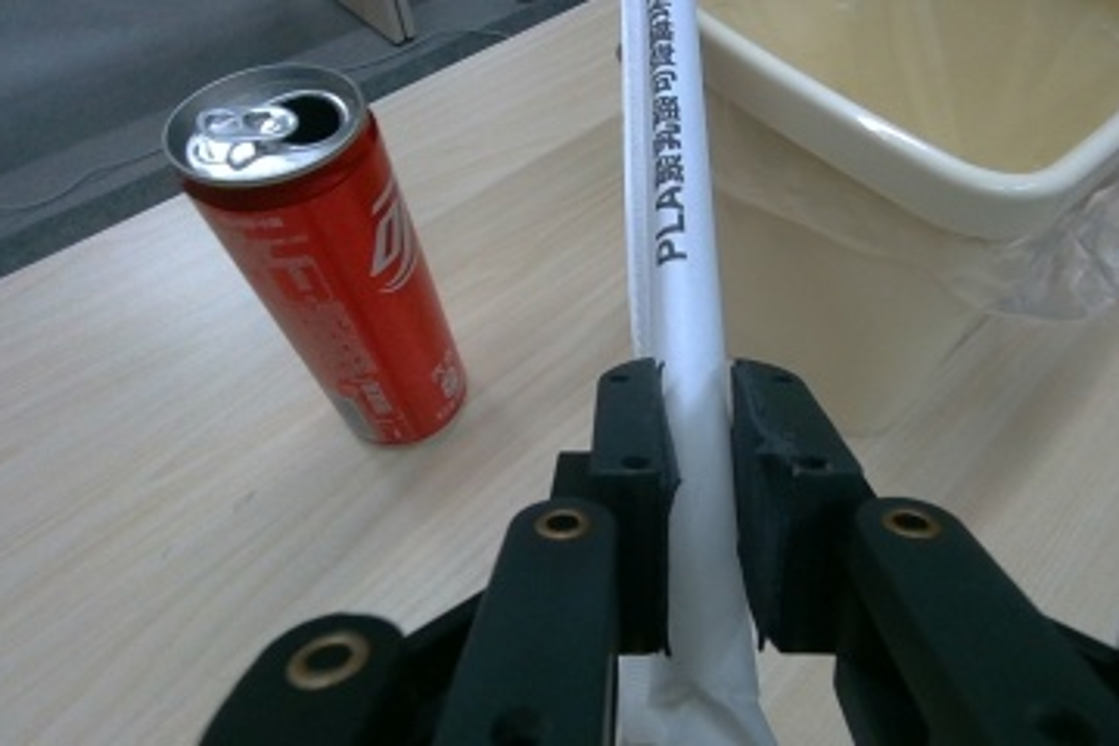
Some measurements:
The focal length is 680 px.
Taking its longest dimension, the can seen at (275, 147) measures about 14.9 cm.
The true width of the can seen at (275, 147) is 5.3 cm.
